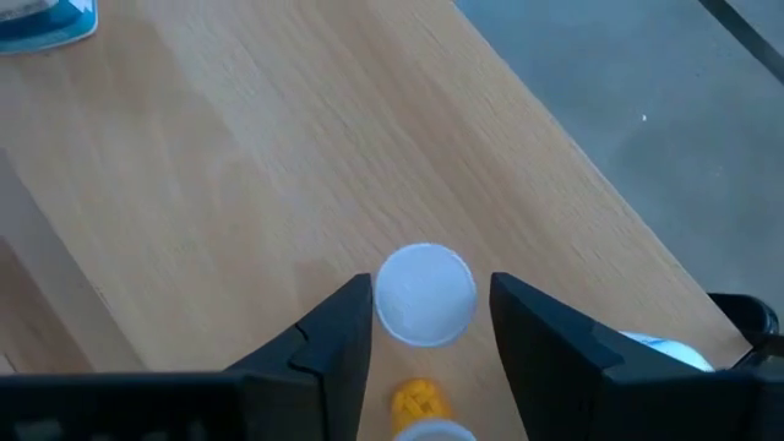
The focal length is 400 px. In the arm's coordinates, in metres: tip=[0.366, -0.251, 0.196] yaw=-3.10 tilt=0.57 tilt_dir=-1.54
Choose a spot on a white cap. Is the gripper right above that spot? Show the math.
White cap: at (425, 287)
Going straight down, the gripper lands at: (438, 288)
Error right in the picture ≈ -0.004 m
Error up in the picture ≈ 0.000 m
Picture right, in the arm's axes = (cos(yaw), sin(yaw)) = (cos(-3.10), sin(-3.10)) = (-0.999, -0.042)
Picture up, in the arm's axes = (-sin(yaw), cos(yaw)) = (0.042, -0.999)
Move = error right · picture right + error up · picture up = -0.004 · (-0.999, -0.042) + 0.000 · (0.042, -0.999) = (0.004, 0.000) m
Target = tip + move = (0.366, -0.251) + (0.004, 0.000) = (0.370, -0.251) m
Distance to move = √(0.004² + 0.000²) = 0.004 m
Lined up (within 0.02 m)? 0.004 < 0.02, so yes
